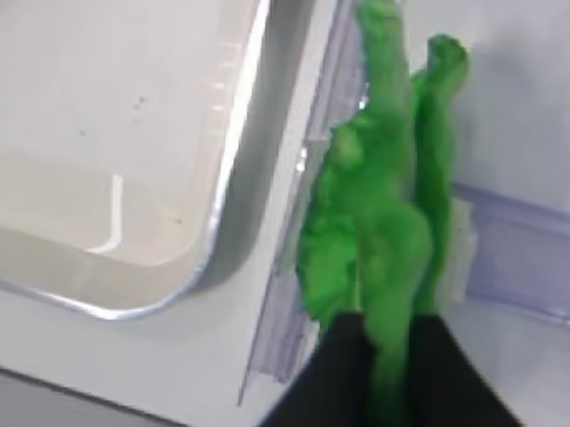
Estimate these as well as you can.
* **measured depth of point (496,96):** 9.5 inches
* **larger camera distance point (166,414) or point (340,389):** point (166,414)
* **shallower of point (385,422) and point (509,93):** point (385,422)
